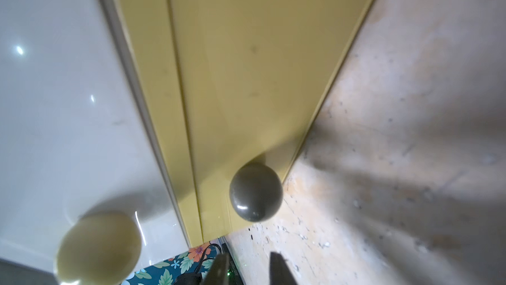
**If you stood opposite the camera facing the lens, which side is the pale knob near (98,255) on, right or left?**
right

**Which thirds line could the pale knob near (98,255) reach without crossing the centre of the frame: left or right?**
left

